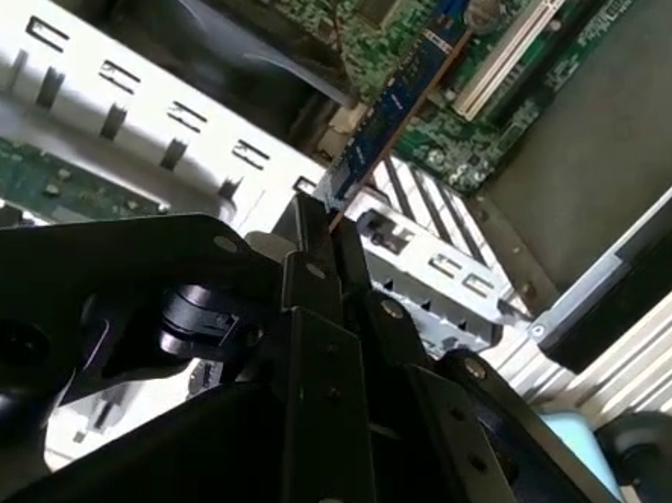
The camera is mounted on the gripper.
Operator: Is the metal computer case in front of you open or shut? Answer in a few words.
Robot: Open, with its inside exposed
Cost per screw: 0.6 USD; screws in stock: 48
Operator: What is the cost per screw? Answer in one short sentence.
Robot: Each screw costs 0.6 USD.
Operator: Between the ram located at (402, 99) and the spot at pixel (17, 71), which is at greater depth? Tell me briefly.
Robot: It would be the spot at pixel (17, 71).
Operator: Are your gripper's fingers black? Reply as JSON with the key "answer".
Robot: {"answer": "yes"}
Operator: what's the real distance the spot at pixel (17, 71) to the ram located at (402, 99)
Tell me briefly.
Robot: Somewhere around 0.278 m.
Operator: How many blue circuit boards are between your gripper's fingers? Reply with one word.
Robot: One
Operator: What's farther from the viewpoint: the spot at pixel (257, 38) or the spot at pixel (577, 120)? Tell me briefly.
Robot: It would be the spot at pixel (577, 120).
